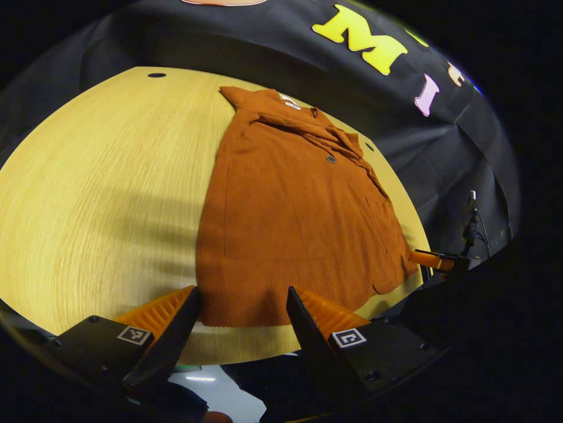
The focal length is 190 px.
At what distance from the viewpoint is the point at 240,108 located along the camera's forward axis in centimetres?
29.4

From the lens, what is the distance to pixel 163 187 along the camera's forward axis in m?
0.152

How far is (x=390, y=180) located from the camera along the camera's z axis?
607 millimetres

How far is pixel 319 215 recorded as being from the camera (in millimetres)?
243

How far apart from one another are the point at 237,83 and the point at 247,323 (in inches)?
24.97

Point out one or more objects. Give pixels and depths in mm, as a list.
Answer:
- pale wooden table (99, 200): 108 mm

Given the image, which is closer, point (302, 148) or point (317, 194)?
point (317, 194)

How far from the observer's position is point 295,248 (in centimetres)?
19.3

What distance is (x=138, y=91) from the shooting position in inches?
8.72

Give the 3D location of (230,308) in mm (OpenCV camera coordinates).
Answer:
(-38, 89, 129)

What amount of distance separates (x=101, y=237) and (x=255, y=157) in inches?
8.25

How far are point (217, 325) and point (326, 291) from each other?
0.398ft

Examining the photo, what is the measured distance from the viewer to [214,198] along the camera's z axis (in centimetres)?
17.6

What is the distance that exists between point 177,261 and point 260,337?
104 millimetres

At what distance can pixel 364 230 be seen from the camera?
28.7 centimetres

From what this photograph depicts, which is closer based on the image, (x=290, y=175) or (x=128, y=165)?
(x=128, y=165)

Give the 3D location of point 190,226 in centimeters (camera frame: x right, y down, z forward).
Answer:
(-7.9, 1.5, 14.8)

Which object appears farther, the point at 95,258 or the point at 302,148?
the point at 302,148
